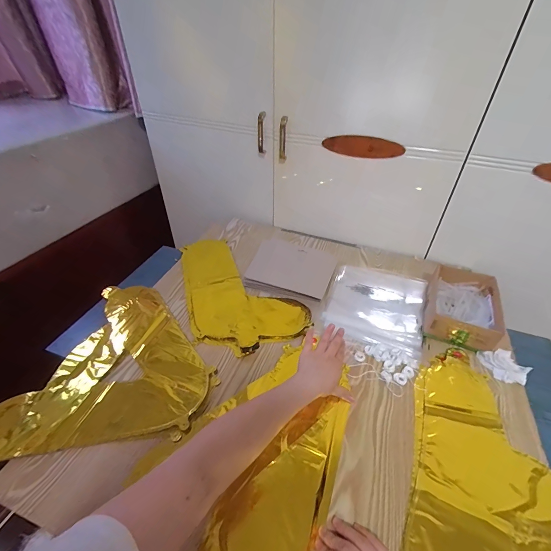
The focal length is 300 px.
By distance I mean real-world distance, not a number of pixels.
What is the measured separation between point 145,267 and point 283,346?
471mm

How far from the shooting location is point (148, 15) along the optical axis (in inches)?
39.27

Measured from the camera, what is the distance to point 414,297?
717mm

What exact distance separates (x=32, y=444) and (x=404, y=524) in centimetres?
55.4

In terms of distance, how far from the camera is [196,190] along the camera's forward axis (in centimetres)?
127.3

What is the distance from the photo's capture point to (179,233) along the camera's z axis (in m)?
1.256

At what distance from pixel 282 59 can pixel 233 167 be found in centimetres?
68.0

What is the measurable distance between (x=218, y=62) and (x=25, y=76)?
0.993 meters

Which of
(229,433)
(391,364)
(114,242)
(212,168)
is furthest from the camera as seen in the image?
(212,168)

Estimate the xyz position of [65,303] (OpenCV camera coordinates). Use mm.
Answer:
(-708, 94, 1010)

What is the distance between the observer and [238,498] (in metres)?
0.418

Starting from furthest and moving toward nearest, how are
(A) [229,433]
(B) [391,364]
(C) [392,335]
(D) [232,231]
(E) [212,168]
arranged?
1. (E) [212,168]
2. (D) [232,231]
3. (C) [392,335]
4. (B) [391,364]
5. (A) [229,433]

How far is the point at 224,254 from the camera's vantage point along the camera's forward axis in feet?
2.697

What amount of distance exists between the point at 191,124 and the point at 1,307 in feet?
2.836

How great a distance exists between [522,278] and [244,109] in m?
1.173

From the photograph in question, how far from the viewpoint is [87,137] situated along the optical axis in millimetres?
978

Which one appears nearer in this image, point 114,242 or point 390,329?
point 390,329

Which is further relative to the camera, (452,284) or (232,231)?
(232,231)

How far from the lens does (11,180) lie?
752 millimetres

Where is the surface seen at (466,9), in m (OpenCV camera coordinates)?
(0.344, -0.479, 0.540)

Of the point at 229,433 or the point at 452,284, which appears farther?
the point at 452,284

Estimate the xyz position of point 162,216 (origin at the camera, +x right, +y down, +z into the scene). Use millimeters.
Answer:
(-443, -231, 1171)

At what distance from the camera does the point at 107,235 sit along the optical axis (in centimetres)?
103.8
